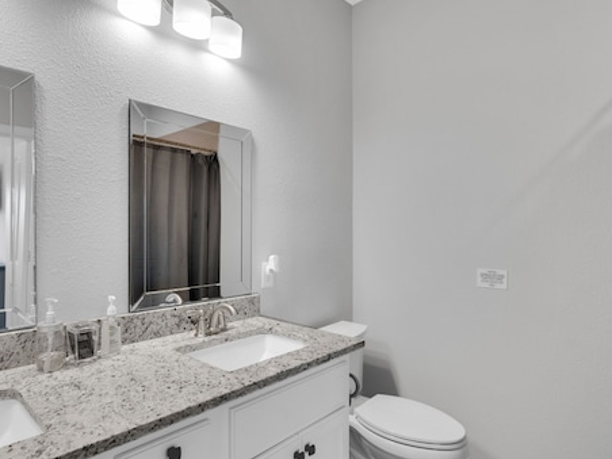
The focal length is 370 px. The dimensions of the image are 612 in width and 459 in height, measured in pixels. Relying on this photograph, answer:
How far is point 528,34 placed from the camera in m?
1.95

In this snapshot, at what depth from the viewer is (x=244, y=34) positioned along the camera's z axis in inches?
70.4

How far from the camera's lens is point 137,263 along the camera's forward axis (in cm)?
133

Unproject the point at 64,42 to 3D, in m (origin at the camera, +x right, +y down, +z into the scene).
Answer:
(-0.80, -0.62, 1.15)

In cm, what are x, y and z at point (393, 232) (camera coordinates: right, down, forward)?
(50, 2, 234)

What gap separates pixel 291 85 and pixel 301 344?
136cm

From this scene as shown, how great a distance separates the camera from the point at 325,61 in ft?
7.53

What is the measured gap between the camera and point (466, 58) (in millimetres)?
2112

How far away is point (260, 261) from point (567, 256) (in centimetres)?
139

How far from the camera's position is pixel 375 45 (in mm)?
2426

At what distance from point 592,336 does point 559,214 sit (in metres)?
0.54

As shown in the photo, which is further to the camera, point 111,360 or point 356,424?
point 356,424

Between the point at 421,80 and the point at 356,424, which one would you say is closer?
the point at 356,424

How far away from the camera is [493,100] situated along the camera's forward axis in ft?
6.67

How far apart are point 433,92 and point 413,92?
12 cm

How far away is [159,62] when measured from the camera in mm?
1422

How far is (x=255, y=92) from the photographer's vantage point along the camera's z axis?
184cm

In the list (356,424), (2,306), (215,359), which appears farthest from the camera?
(356,424)

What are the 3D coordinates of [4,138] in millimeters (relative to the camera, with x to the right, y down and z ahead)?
(-925, -278, 1031)

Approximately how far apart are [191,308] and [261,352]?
34cm

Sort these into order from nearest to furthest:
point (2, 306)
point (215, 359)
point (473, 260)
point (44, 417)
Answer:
point (44, 417), point (2, 306), point (215, 359), point (473, 260)

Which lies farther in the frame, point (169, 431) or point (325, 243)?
point (325, 243)

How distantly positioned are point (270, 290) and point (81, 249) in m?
0.96
